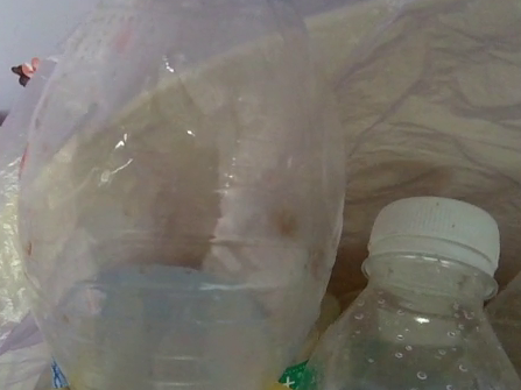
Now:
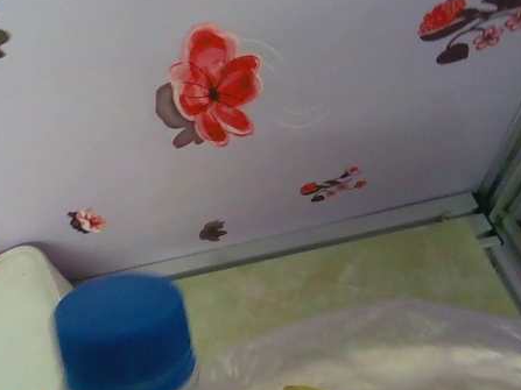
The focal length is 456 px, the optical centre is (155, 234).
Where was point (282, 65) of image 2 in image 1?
out of view
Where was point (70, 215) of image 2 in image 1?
[16, 72]
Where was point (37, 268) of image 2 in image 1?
out of view
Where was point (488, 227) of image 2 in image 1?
out of view
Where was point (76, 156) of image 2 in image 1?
out of view
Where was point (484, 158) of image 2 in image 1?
out of view
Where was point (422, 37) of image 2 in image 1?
out of view
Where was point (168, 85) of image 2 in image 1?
out of view
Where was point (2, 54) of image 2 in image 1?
out of view
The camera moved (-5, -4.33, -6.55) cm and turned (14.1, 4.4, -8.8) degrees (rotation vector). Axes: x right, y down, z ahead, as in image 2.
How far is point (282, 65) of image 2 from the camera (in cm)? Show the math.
Match in image 1: out of view, so can't triangulate
Depth ≈ 34.9 cm
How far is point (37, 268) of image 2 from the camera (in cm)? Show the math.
Match in image 1: out of view, so can't triangulate
Depth ≈ 48.3 cm
